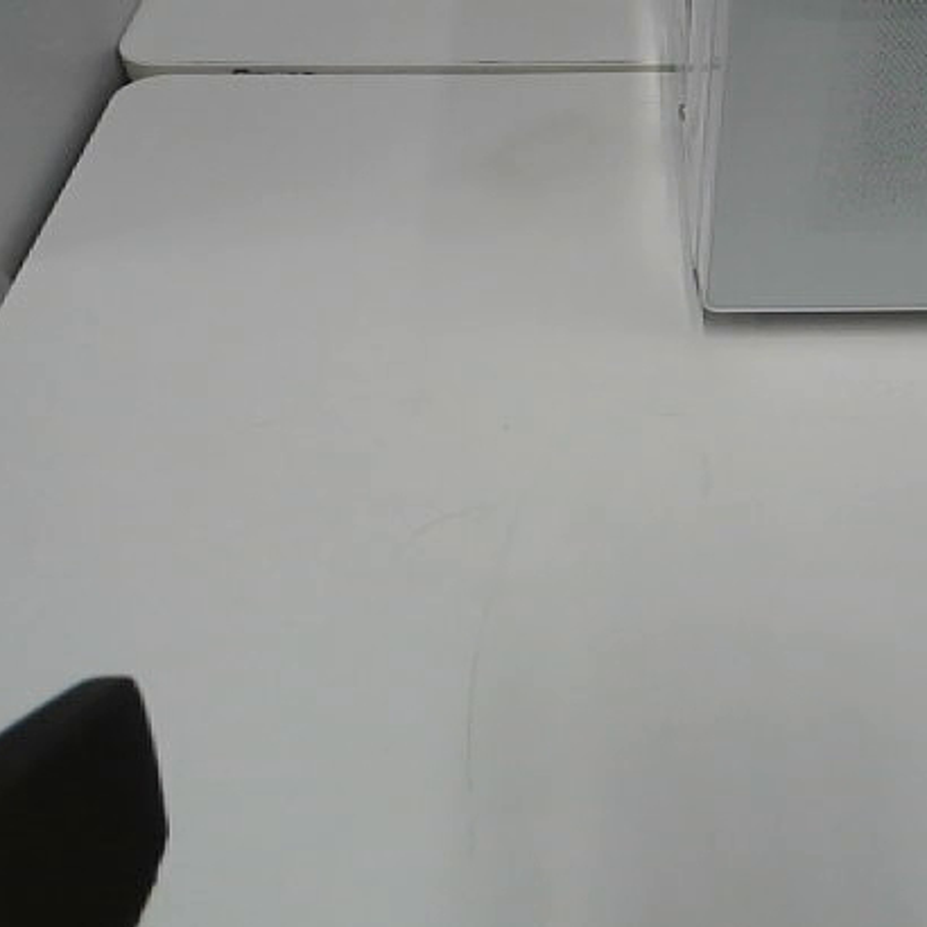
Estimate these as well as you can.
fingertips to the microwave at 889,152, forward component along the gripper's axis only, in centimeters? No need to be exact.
39

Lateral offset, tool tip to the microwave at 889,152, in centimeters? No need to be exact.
right: 13

